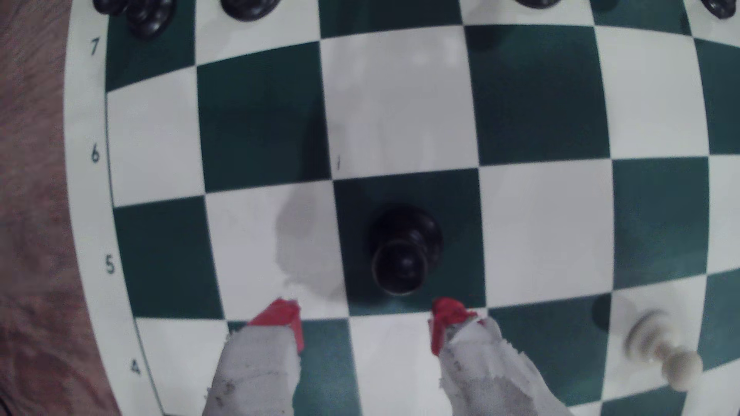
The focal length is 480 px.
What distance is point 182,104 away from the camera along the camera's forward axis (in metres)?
0.123

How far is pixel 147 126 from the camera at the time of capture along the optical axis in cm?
12.4

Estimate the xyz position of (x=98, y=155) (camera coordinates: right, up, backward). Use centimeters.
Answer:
(-9.5, 2.1, -12.7)

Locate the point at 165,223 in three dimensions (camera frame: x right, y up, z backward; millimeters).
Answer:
(-66, -2, -128)

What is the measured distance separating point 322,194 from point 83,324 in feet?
0.357

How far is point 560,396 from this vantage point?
0.126 meters

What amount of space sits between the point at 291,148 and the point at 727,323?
15.3 centimetres

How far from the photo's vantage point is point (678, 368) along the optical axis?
0.315 feet

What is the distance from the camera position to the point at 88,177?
12.9 cm

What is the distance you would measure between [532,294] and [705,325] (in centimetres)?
6.8

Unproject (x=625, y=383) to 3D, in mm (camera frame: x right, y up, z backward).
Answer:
(74, -52, -123)

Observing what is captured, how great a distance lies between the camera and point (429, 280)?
124 mm

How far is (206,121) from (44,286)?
0.103 meters

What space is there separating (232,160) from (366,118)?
0.039 meters

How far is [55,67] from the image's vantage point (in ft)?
0.410

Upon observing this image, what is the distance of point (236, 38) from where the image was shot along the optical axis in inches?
4.67

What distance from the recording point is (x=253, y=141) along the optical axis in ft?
0.402

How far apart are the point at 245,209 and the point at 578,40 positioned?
0.336 feet
